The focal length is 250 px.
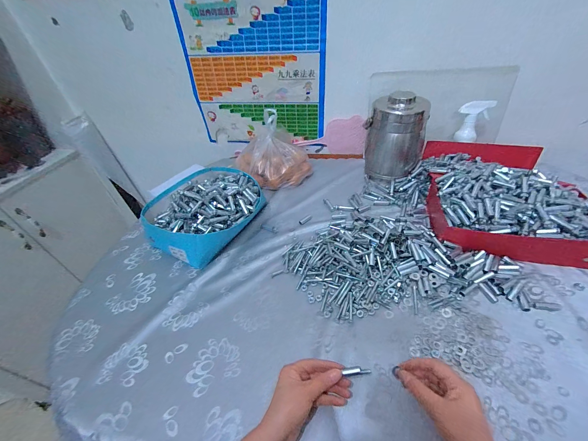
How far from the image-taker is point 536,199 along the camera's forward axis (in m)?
0.519

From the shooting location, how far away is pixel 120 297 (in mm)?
545

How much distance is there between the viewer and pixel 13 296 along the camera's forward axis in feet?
3.264

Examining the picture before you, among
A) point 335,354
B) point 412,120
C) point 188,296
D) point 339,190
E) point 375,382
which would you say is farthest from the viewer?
point 339,190

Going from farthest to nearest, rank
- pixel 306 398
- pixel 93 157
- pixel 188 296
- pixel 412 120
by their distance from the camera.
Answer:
1. pixel 93 157
2. pixel 412 120
3. pixel 188 296
4. pixel 306 398

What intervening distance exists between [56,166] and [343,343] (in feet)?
4.108

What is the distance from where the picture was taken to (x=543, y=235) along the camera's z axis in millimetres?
482

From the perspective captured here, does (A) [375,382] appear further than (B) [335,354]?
No

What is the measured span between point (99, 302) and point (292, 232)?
0.455 m

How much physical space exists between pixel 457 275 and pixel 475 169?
27.5cm

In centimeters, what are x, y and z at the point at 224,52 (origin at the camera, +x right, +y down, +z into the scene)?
(-21.9, -53.3, 79.8)

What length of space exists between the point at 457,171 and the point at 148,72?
53.32 inches

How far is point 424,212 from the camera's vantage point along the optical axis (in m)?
0.649

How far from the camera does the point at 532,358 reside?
1.297 feet

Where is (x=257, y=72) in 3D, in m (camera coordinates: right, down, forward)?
(-0.117, -0.481, 0.819)

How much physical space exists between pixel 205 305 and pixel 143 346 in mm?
125

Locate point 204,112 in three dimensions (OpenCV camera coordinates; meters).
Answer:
(-0.335, -0.402, 0.938)

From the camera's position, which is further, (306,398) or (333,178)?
(333,178)

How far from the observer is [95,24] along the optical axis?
0.963 metres

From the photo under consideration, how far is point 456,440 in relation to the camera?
27.9cm

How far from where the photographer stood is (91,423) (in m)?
0.382

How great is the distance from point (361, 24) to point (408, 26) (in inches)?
5.16
